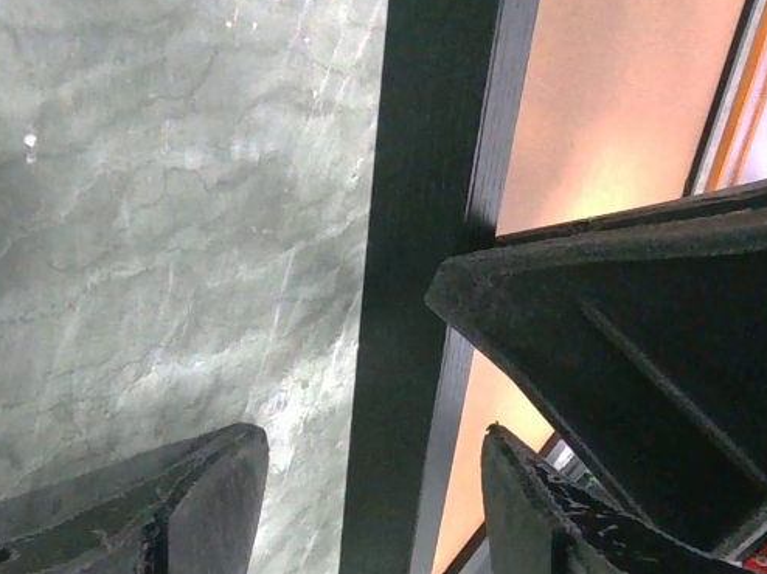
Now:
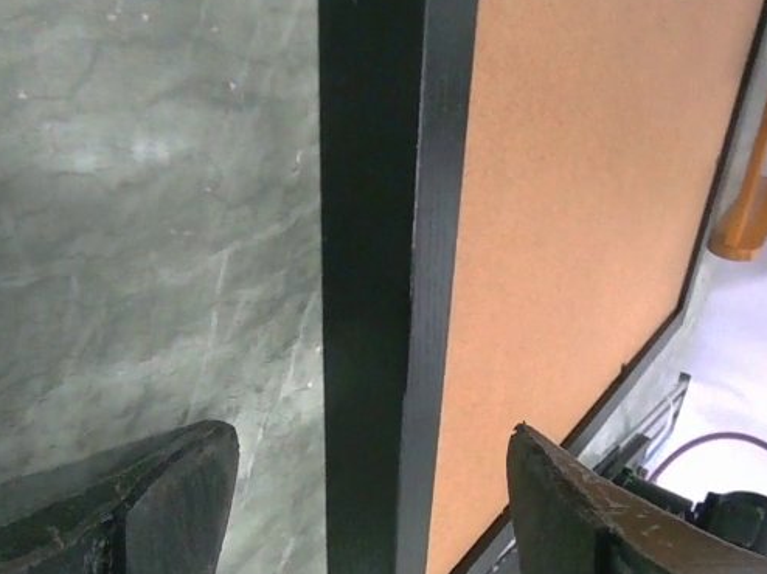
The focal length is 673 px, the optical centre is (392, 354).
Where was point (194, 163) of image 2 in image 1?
[278, 165]
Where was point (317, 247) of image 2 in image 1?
[364, 249]
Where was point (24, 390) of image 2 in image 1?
[119, 377]
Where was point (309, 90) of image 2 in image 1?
[373, 101]
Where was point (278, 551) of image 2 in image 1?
[303, 544]
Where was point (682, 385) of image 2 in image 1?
hidden
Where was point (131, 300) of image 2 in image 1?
[214, 293]
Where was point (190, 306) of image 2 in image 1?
[259, 301]
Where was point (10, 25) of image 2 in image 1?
[149, 27]
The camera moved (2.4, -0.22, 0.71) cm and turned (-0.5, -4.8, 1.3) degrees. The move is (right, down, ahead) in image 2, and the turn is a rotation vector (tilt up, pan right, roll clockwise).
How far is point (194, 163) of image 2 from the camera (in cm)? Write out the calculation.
Match in image 1: (278, 165)
Lens distortion: small
Without the rotation = (278, 165) rotated by (0.5, 4.8, -1.3) degrees = (331, 163)
Disparity in x = 331 − 194 = 137 px
Pixels from centre = 331 − 392 = -61 px
Depth = (focal length × move right − pixels from centre × move ahead) / disparity = (673 × 2.4 − (-61) × 0.71) / 137 = (1615.2 − (-43.31)) / 137 = 1658.51 / 137 = 12.1 cm
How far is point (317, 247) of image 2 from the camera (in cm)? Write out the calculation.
Match in image 1: (364, 249)
Lens distortion: small
Without the rotation = (364, 249) rotated by (0.5, 4.8, -1.3) degrees = (418, 243)
Disparity in x = 418 − 317 = 101 px
Pixels from centre = 418 − 392 = 26 px
Depth = (focal length × move right − pixels from centre × move ahead) / disparity = (673 × 2.4 − 26 × 0.71) / 101 = (1615.2 − 18.46) / 101 = 1596.74 / 101 = 15.8 cm
